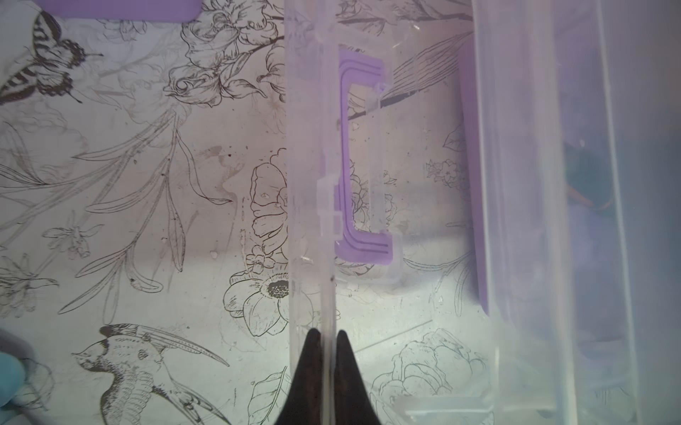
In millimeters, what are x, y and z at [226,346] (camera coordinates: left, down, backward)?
(90, 114, -210)

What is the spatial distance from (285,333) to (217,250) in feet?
0.31

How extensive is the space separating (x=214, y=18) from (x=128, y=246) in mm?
219

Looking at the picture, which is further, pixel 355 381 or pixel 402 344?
pixel 402 344

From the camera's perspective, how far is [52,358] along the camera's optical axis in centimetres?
19.5

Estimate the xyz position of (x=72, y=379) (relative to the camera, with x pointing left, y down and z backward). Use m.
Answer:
(0.211, 0.133, -0.196)

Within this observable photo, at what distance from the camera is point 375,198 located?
0.777 feet

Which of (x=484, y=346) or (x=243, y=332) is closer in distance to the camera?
(x=243, y=332)

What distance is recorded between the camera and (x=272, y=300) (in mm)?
218

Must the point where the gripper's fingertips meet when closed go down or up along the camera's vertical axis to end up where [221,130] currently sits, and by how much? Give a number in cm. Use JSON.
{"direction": "up", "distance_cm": 12.0}

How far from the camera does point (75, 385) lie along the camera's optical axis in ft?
0.64

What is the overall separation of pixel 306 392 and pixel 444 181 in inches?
9.15

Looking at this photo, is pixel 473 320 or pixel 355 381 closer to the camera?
pixel 355 381

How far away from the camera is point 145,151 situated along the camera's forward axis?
0.716 feet

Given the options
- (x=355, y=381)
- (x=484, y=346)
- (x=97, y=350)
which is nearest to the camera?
(x=355, y=381)

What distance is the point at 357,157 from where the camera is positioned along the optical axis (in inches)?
9.38

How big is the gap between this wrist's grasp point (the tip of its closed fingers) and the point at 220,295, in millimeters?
155

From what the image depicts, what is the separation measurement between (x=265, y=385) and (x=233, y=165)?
0.620 feet

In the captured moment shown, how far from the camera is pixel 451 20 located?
0.863ft

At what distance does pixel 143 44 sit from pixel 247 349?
11.20 inches

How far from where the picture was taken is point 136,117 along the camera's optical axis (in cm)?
22.0

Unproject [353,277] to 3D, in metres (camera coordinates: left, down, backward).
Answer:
(-0.023, 0.062, -0.227)

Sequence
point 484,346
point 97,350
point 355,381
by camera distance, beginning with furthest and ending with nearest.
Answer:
point 484,346 > point 97,350 > point 355,381

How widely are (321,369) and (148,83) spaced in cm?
27.4

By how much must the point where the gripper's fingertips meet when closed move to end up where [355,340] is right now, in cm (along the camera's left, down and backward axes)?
(-2.4, 6.5, -12.7)

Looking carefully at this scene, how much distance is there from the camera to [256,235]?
222 mm

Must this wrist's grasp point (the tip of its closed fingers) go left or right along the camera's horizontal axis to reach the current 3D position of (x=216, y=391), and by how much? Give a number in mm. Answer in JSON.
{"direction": "left", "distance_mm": 97}
